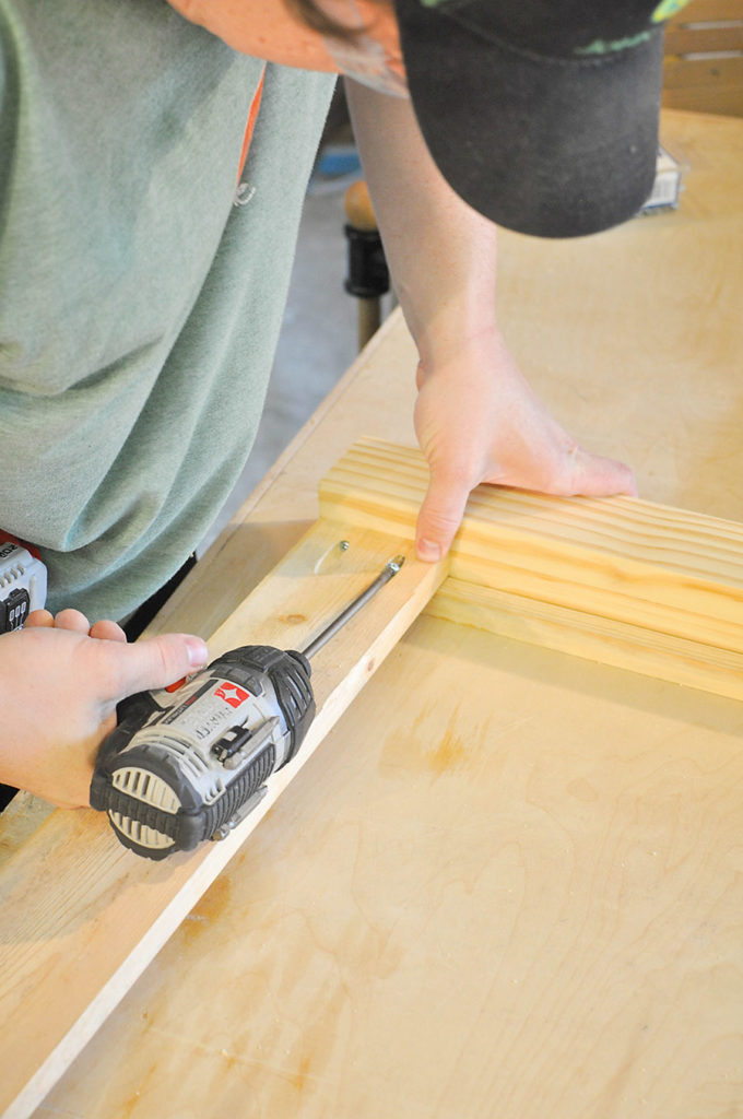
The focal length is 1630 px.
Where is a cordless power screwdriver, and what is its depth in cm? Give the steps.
Pixel: (210, 742)
Edges: (113, 829), (402, 563)
Size in the image = √((402 - 113)² + (829 - 563)²) = 393 px
Physical size ≈ 25.0 cm
Depth = focal length · physical size / size in the image = 1630 · 25.0 / 393 = 103.7 cm
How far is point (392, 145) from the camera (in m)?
1.254
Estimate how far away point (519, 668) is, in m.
1.256
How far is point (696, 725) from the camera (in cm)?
120.9
